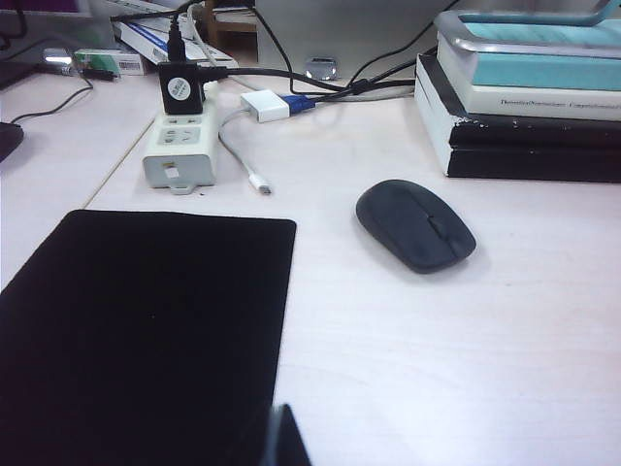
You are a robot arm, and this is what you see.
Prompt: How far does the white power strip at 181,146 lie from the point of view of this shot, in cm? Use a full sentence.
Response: The estimated depth of the white power strip at 181,146 from the camera is 37.7 cm.

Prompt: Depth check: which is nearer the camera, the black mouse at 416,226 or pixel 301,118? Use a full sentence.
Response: In the depth comparison of the black mouse at 416,226 and pixel 301,118, the closer one is the black mouse at 416,226.

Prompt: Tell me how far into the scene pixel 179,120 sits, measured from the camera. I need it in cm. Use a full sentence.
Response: From the viewpoint of this photo, pixel 179,120 is 41.6 cm away.

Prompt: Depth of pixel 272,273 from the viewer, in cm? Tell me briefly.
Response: Measured from the camera, pixel 272,273 is 30.1 cm away.

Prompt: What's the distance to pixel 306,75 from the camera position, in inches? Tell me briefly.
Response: Pixel 306,75 has a depth from the camera of 24.7 in.

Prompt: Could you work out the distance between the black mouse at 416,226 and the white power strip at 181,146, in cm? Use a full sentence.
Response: The distance of the black mouse at 416,226 from the white power strip at 181,146 is about 21.0 cm.

